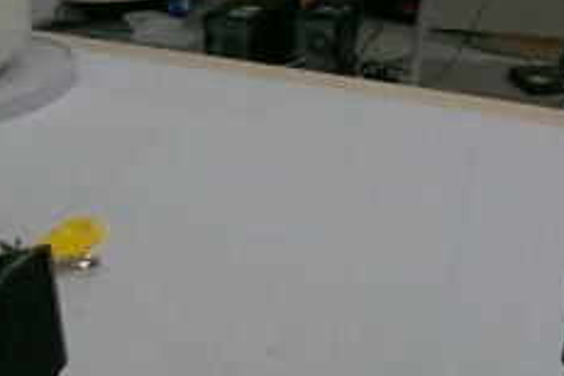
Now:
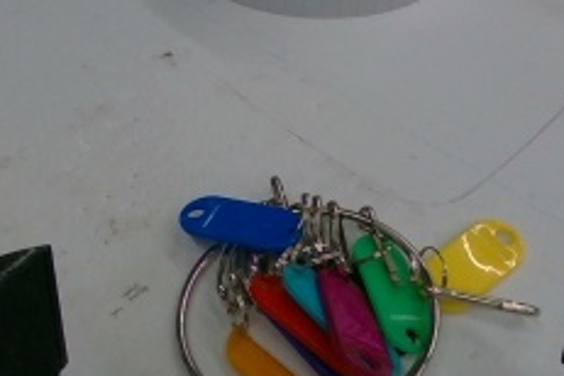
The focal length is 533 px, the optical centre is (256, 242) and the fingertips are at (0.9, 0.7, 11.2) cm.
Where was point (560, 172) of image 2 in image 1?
[134, 183]
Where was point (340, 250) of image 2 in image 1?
out of view
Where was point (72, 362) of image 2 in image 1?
out of view
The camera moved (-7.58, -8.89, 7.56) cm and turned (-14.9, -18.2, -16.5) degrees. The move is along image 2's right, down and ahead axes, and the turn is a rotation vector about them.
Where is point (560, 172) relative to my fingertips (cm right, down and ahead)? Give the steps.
In image 1: (134, 183)
Lens distortion: small
Without the rotation = (134, 183) rotated by (14.9, 18.2, 16.5) degrees = (346, 28)
Parallax in x = 346 - 560 = -214 px
Pixels from centre = 346 - 256 = 90 px
Depth = (focal length · move right - pixels from centre · move ahead) / parallax = (533 · (-7.58) - 90 · 7.56) / (-214) = (-4040.14 - 680.4) / (-214) = -4720.54 / (-214) = 22.1 cm
Right of the camera = (x - centre x) · depth / focal length = (560 - 256) · 22.1 / 533 = 12.6 cm
Down from the camera = (y - centre y) · depth / focal length = (172 - 242) · 22.1 / 533 = -2.9 cm
Offset = (right, down, depth) - fingertips = (12.6, -2.9, 22.1) - (0.9, 0.7, 11.2) = (11.7, -3.6, 10.9) cm
Would the fingertips close on that exact spot? no
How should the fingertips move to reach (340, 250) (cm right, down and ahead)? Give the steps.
In image 1: out of view, so can't triangulate
Estimated depth ≈ 18.1 cm
Right of the camera = (x - centre x) · depth / focal length = (340 - 256) · 18.1 / 533 = 2.9 cm
Down from the camera = (y - centre y) · depth / focal length = (250 - 242) · 18.1 / 533 = 0.3 cm
Offset = (right, down, depth) - fingertips = (2.9, 0.3, 18.1) - (0.9, 0.7, 11.2) = (2.0, -0.4, 6.9) cm
Would the fingertips close on that exact spot? no
